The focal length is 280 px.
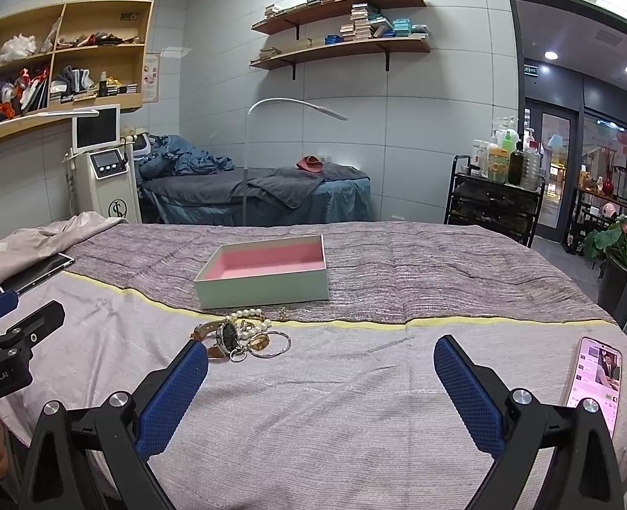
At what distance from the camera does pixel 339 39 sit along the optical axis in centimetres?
127.5

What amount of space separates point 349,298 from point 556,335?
0.304 meters

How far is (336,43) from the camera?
1244 mm

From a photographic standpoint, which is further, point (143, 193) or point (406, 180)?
point (143, 193)

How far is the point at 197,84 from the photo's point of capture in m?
2.276

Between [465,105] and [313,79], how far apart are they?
3.193 feet

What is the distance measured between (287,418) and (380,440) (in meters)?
0.082

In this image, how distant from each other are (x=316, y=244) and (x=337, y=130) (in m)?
1.348

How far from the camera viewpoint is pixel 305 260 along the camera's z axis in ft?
1.750

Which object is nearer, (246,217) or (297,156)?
(246,217)

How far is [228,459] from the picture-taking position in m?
0.176

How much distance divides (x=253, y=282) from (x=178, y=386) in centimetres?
31.2

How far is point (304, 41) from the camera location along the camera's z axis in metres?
1.398

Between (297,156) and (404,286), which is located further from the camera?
(297,156)

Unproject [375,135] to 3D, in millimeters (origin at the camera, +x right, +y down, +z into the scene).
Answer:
(356, -688, 1500)

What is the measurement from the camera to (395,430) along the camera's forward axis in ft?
0.634

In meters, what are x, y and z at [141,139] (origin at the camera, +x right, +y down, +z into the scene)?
(-1.583, -1.059, 2.083)

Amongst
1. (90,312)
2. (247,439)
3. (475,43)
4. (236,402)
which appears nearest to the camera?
(247,439)

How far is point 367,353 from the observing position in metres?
0.285

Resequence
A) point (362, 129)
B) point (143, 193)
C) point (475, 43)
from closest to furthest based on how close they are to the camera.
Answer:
1. point (475, 43)
2. point (362, 129)
3. point (143, 193)

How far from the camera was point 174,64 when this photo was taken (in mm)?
2296

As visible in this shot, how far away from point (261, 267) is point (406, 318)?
292 mm

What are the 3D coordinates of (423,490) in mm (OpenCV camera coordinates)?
(78, 171, 139)
